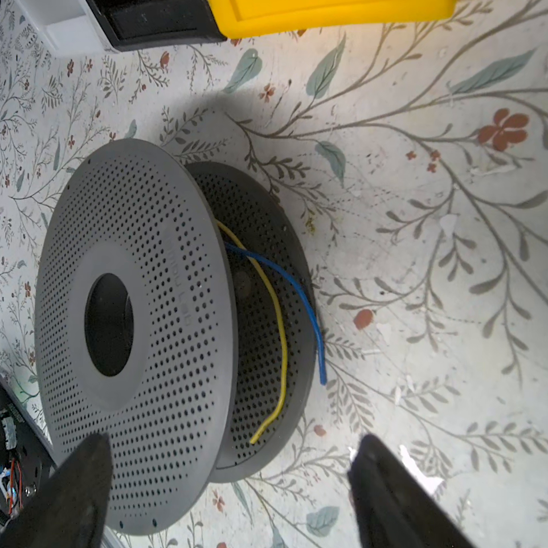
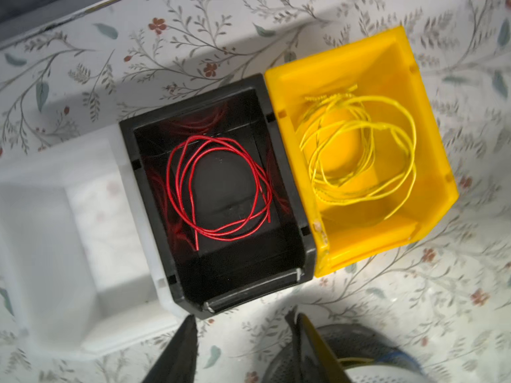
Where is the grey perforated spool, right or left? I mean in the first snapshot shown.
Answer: left
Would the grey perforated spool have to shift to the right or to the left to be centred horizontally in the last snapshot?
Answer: left
